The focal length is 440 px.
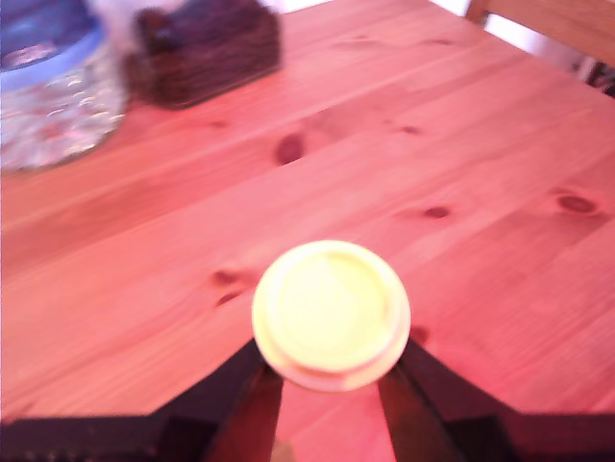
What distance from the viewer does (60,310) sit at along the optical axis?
275mm

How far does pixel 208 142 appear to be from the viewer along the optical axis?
1.236 feet

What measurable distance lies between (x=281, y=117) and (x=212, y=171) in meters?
0.09

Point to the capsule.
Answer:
(332,312)

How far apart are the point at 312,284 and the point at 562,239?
277 mm

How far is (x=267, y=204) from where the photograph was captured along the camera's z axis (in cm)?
33.2

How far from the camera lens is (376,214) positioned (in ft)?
1.07

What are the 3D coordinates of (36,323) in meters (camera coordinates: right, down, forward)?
(-0.166, 0.057, 0.269)

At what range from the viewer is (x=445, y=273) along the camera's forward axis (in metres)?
0.29

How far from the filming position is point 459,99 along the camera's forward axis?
16.33 inches

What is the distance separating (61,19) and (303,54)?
24.3 centimetres

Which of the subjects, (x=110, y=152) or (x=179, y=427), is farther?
(x=110, y=152)

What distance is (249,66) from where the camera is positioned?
1.377 feet

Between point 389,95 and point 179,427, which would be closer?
point 179,427

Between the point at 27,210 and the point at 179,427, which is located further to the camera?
the point at 27,210

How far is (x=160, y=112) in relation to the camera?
404 millimetres

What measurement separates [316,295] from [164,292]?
21.1 cm

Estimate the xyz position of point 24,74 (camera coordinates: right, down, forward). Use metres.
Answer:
(-0.184, -0.102, 0.286)
